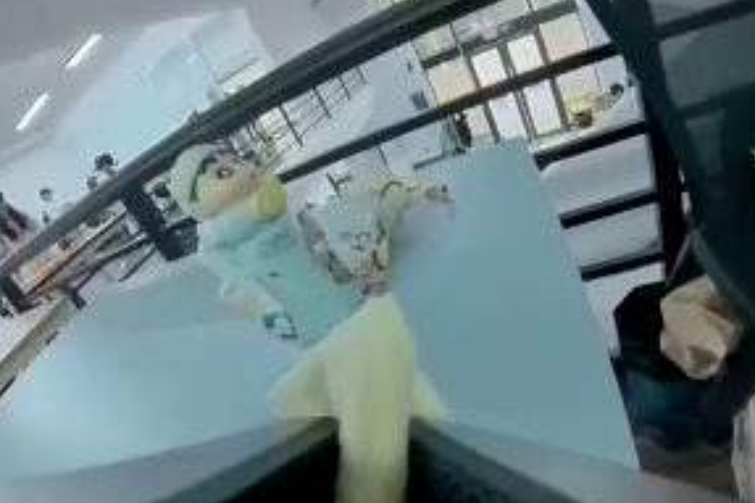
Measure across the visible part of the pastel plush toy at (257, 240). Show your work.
True size ≈ 7.6 cm
Edges: (217, 270), (292, 216)
Size in pixels = √((292 − 217)² + (270 − 216)²) = 92 px
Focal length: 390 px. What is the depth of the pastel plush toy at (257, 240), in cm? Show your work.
Depth = focal length × true size / size in pixels = 390 × 7.6 / 92 = 32.2 cm
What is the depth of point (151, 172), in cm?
105.4
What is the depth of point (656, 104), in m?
0.458
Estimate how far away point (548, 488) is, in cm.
5.8
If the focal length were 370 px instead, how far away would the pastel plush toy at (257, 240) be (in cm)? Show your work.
Depth = focal length × true size / size in pixels = 370 × 7.6 / 92 = 30.6 cm
